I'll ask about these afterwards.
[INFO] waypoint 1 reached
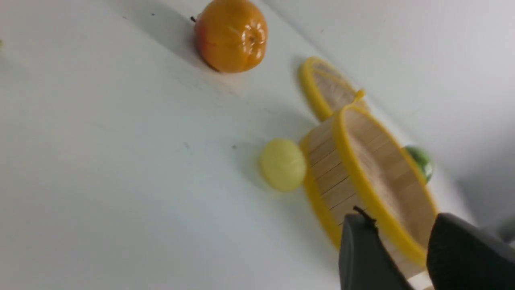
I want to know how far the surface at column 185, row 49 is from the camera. ~15.5in
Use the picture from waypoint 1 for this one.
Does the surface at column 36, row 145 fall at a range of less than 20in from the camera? yes
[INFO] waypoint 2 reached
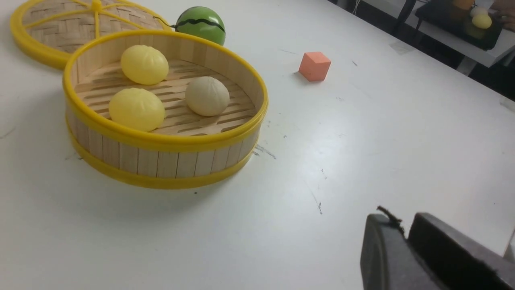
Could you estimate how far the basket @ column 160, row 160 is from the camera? ~13.5in
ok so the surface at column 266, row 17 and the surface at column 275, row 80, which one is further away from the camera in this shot the surface at column 266, row 17
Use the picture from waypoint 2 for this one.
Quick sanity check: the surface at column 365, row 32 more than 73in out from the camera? no
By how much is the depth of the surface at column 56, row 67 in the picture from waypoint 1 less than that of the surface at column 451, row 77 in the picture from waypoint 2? 20.9in
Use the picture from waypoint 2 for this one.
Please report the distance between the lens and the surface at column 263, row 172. ~16.5in
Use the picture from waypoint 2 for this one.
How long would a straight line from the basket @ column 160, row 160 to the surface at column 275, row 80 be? ~11.6in
